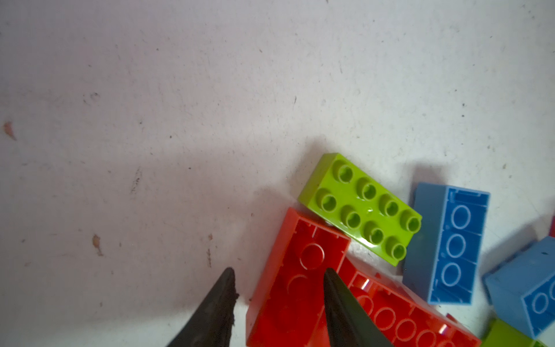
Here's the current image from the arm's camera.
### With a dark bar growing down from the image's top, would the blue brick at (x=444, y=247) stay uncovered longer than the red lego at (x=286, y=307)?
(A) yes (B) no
B

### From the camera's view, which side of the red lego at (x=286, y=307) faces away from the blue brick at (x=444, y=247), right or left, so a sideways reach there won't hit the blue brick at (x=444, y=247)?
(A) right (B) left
B

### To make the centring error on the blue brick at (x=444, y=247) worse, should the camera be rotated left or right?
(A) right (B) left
B

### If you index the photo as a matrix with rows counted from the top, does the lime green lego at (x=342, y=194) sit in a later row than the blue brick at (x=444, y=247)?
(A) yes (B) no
B

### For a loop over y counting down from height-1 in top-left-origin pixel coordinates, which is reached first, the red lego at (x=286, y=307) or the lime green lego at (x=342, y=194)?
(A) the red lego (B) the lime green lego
A

